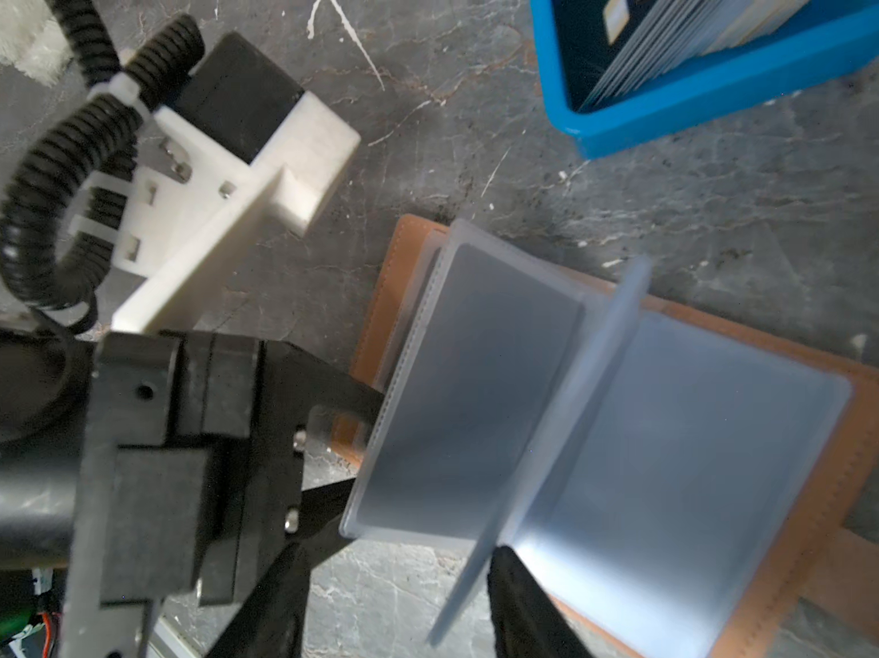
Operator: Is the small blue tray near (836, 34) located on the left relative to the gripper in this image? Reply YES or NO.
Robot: NO
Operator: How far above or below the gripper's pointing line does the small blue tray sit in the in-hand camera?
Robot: 10.6 cm up
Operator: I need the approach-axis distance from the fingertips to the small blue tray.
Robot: approx. 4.1 cm
